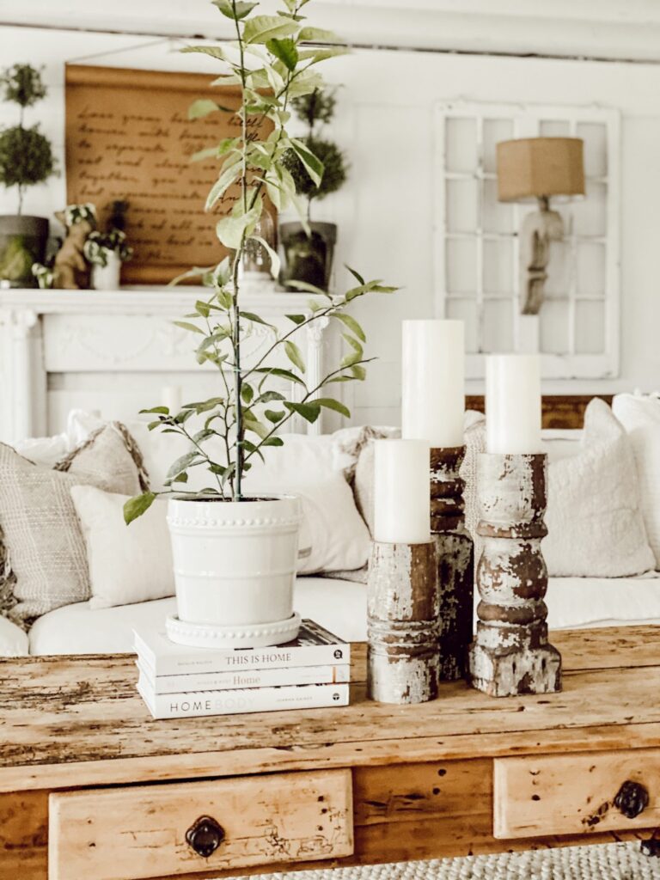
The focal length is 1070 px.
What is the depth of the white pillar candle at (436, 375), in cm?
140.9
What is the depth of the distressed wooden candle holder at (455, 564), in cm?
143.8
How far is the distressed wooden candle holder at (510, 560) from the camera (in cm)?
136.7
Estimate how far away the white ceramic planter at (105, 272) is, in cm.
461.3
